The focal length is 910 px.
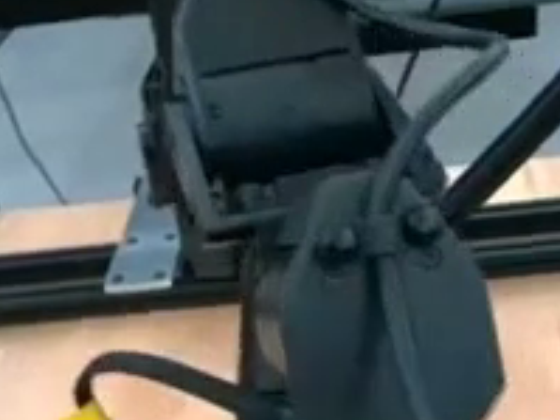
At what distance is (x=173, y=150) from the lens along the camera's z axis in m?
0.319

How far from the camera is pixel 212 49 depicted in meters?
0.324

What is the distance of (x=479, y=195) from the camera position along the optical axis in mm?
639

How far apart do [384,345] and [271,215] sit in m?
0.072

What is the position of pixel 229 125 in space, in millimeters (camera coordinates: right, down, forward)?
(-16, -27, 312)

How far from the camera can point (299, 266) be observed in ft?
0.800

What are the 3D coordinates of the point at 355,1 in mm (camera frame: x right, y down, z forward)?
(27, -72, 329)

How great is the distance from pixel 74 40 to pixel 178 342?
3643 mm

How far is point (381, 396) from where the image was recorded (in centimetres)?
24.1

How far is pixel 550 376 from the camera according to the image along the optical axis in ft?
1.835

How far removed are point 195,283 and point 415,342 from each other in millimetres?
450

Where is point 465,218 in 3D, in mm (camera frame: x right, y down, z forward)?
(135, 7, 654)

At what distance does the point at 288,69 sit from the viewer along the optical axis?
32.4 centimetres

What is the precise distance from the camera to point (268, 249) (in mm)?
289

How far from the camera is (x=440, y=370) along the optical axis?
0.242 meters
